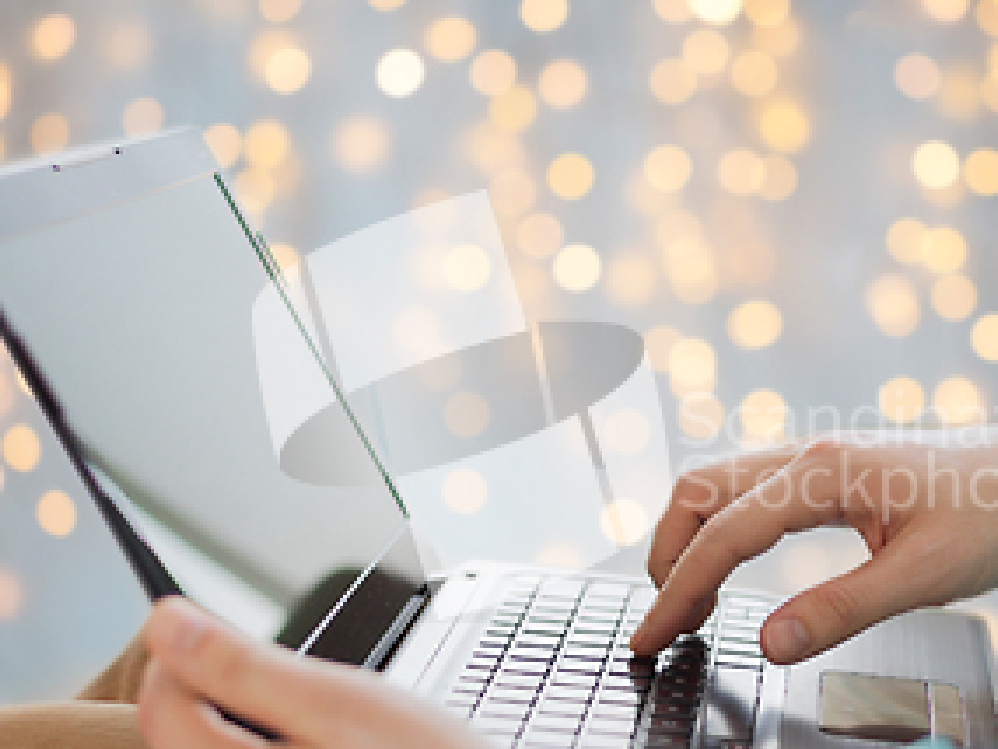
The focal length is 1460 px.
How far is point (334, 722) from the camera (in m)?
0.363
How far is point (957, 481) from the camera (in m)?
0.534
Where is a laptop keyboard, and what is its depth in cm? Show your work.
Pixel: (614, 694)
Edge pixels: (467, 663), (751, 726)
Apparent size = √((751 - 467)² + (726 - 663)²) = 291 px
True size ≈ 9.8 cm
Distance = focal length × true size / apparent size = 1460 × 9.8 / 291 = 49.2 cm
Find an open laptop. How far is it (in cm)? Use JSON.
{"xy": [341, 540], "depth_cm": 52.9}
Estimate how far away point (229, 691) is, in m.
0.366
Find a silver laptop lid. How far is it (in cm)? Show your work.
Pixel: (187, 390)
Edge pixels: (26, 166), (369, 656)
Apparent size = √((369 - 26)² + (656 - 166)²) = 598 px
True size ≈ 19.7 cm
Distance = focal length × true size / apparent size = 1460 × 19.7 / 598 = 48.1 cm
